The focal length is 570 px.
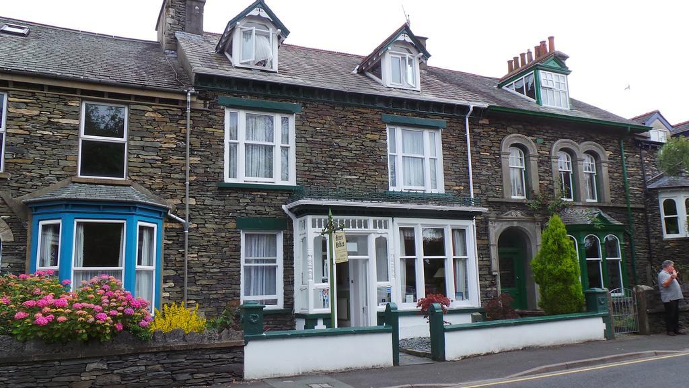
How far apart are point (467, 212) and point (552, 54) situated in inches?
317

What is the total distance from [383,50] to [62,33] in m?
9.54

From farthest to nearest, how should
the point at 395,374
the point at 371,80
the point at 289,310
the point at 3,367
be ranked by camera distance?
the point at 371,80
the point at 289,310
the point at 395,374
the point at 3,367

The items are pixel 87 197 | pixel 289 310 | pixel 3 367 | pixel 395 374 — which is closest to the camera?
pixel 3 367

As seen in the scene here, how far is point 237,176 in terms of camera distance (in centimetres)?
1472

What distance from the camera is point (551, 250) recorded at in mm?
15992

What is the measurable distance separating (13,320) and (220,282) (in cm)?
553

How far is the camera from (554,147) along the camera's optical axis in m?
19.2

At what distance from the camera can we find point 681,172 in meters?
21.0

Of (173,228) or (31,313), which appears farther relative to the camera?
(173,228)

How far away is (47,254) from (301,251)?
5.77m

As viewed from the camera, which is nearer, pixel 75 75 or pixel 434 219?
pixel 75 75

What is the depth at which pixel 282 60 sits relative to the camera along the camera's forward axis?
17.5m

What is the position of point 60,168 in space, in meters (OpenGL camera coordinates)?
(-6.48, 0.59, -13.07)

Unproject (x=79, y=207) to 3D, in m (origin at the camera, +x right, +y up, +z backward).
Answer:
(-5.70, -0.28, -12.30)

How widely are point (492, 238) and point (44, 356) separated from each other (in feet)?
41.3

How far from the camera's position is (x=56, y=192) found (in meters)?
12.5

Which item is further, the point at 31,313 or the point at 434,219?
the point at 434,219

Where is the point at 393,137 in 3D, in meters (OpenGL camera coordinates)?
(1.44, 1.68, -16.91)

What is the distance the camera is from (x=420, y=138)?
17297 mm

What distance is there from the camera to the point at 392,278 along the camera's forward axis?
15078 millimetres

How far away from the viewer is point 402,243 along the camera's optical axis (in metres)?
15.7

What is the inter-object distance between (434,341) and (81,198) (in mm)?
7973
